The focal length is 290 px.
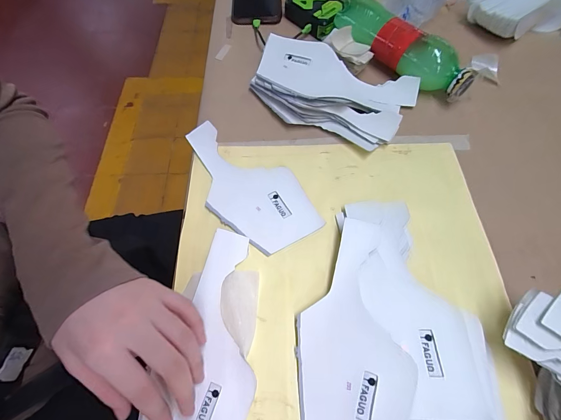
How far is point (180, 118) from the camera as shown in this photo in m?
1.29

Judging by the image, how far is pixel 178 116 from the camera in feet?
4.23

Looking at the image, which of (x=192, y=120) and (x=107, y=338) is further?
(x=192, y=120)

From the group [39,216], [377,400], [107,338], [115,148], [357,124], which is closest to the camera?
[107,338]

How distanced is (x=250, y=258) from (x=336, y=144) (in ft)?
0.57

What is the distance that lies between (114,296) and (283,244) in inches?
6.12

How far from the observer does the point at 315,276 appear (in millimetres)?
286

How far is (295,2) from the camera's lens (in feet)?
1.50

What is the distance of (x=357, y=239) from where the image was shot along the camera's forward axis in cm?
28.2

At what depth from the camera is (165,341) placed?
0.21m

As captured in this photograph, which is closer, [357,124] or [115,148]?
[357,124]

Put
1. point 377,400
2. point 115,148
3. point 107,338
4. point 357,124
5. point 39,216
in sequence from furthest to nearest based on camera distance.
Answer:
point 115,148 > point 357,124 > point 39,216 > point 377,400 > point 107,338

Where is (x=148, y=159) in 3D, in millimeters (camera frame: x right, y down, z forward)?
(-559, -213, 1220)

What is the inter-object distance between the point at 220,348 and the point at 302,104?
11.27 inches

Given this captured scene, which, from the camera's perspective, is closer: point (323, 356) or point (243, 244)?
point (323, 356)

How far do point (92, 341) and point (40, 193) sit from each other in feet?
0.51

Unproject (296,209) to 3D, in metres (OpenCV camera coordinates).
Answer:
(0.017, 0.000, 0.319)

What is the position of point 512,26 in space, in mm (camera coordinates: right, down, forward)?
(317, -252, 394)

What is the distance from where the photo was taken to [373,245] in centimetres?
28.0

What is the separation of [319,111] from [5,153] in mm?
327

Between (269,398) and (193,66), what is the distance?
5.619 feet

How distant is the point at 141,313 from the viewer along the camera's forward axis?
215 millimetres

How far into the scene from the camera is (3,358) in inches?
11.18
